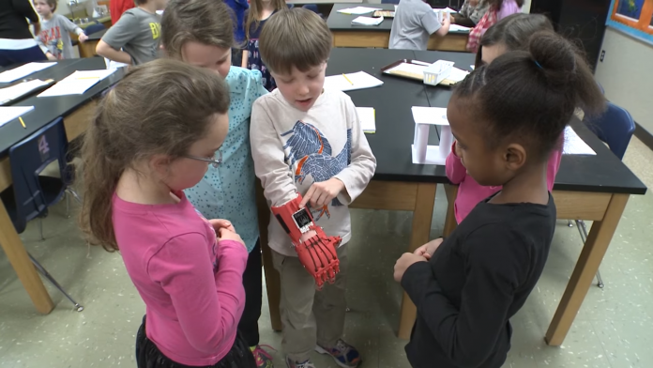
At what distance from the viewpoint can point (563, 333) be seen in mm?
1452

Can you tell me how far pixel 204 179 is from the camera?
1039 mm

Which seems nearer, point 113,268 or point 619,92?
point 113,268

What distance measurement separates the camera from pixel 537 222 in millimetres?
632

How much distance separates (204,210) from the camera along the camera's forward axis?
1.09 m

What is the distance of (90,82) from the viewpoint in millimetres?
2154

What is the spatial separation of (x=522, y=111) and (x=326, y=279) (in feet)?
1.97

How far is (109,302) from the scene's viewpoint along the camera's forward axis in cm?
170

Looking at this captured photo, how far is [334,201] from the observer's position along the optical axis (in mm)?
1103

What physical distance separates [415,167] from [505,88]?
23.7 inches

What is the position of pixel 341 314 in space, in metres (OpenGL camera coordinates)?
(0.05, -0.43, -1.35)

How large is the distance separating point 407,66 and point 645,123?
2039 mm

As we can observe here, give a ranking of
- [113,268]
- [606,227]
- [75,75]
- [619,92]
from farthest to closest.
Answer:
1. [619,92]
2. [75,75]
3. [113,268]
4. [606,227]

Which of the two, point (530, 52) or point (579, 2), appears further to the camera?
point (579, 2)

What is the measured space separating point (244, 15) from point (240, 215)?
1.76 m

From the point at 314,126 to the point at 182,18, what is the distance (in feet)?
1.28

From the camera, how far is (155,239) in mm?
627

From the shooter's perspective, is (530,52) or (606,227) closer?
(530,52)

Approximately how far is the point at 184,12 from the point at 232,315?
0.68m

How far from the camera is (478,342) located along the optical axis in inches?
25.6

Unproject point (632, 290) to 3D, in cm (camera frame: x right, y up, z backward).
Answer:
(127, -44, -170)

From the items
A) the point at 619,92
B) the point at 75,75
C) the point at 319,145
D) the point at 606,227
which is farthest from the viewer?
the point at 619,92

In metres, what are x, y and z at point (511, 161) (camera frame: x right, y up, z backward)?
(0.28, 0.04, -0.62)
